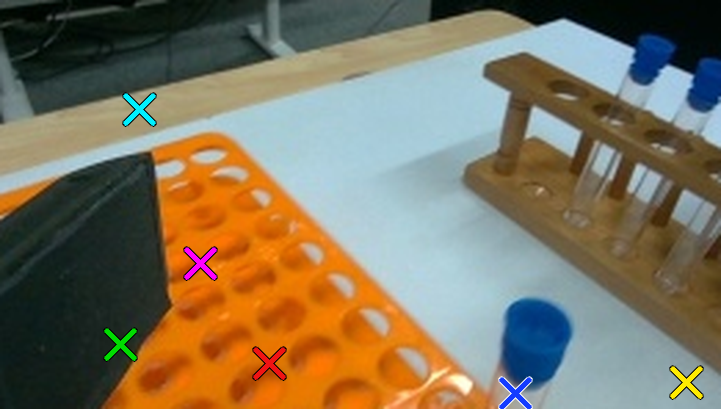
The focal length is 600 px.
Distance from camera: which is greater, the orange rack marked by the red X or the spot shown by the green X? the orange rack marked by the red X
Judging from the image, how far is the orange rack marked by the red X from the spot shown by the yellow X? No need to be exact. 19 centimetres
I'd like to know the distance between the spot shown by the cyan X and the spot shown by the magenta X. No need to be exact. 27 centimetres
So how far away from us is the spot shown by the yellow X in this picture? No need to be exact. 27 centimetres
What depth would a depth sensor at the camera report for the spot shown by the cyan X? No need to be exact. 47 centimetres
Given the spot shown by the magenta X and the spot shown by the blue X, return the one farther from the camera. the spot shown by the magenta X
